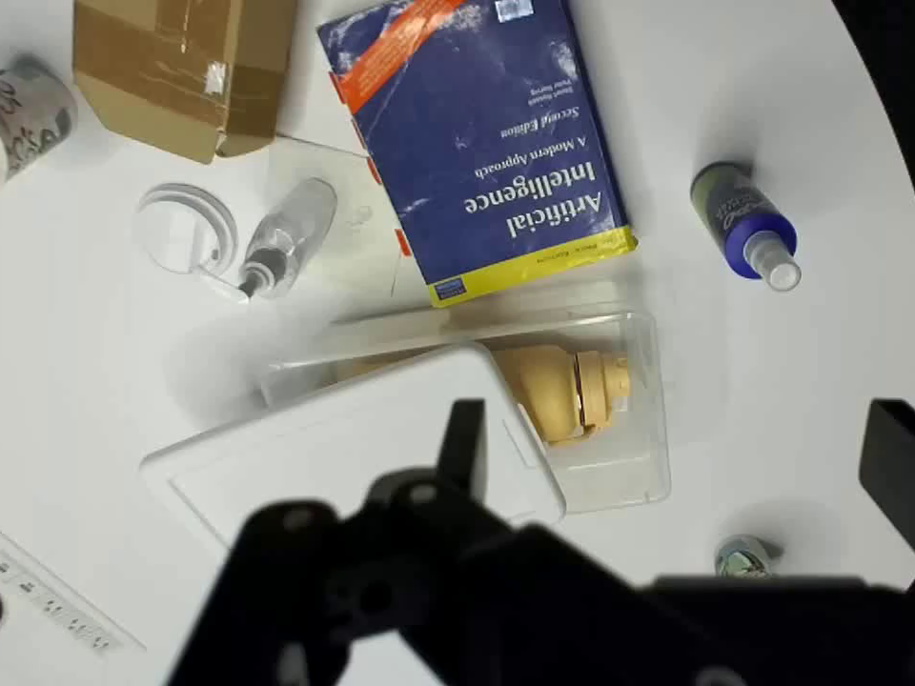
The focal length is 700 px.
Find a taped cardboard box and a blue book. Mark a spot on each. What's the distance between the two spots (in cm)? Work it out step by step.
Taped cardboard box: at (181, 60), depth ≈ 51.1 cm
Blue book: at (457, 70), depth ≈ 52.9 cm
Difference across the image ≈ 19.9 cm
Depth difference = 52.9 - 51.1 = 1.8 cm
Straight-line distance = sqrt(difference across the image^2 + depth difference^2) = sqrt(19.9^2 + 1.8^2) = 20.0 cm
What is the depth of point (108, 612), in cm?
88.2
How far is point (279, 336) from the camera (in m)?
0.689
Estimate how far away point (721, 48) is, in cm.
55.7
